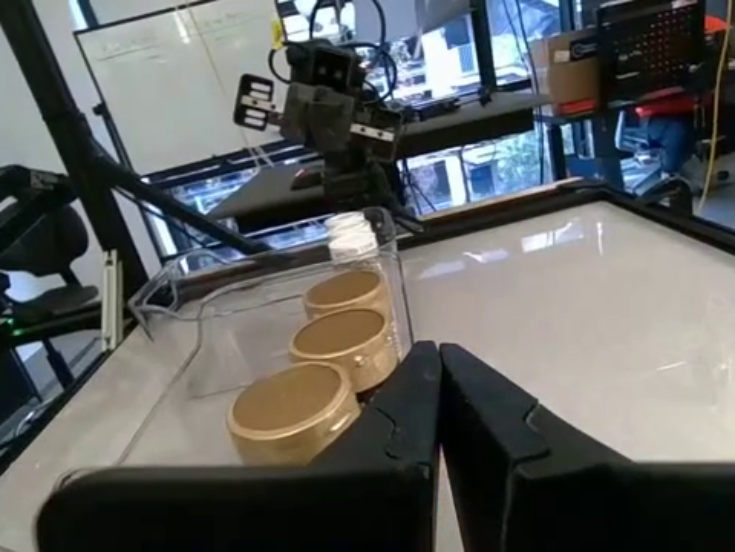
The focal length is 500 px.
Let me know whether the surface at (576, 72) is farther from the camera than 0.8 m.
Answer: yes
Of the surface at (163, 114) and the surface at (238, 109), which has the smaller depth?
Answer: the surface at (238, 109)
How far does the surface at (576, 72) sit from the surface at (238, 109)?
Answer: 1.77 m
